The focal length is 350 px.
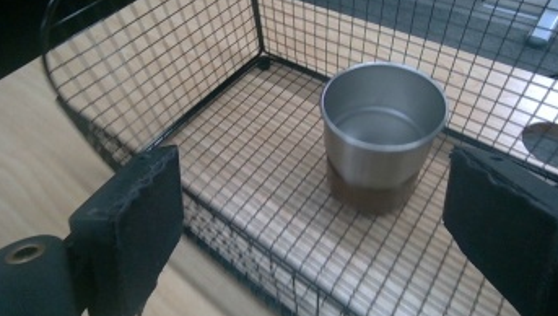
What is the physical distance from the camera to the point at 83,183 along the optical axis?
322 mm

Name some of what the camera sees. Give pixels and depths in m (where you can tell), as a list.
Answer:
- black wire basket (184, 39)
- steel cup (381, 132): 0.262 m

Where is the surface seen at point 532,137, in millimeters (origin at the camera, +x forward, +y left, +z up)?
(307, -224, 18)

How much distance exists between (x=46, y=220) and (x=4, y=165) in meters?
0.097

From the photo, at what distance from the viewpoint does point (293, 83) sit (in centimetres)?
37.1

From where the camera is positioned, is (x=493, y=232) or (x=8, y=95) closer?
(x=493, y=232)

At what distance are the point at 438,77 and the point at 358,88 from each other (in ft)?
0.481

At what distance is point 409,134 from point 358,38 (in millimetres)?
196

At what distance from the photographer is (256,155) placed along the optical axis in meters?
0.320

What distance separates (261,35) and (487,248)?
0.342 metres

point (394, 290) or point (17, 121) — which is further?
point (17, 121)

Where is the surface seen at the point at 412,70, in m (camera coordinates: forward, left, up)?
(0.237, -0.091, 0.059)

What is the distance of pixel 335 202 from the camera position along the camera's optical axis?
282 millimetres

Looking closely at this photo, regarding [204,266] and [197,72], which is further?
[197,72]

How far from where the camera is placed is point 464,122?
0.318 m

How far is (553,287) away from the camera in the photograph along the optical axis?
64mm

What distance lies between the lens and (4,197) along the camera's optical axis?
0.322 m

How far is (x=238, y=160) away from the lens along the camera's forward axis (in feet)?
1.044
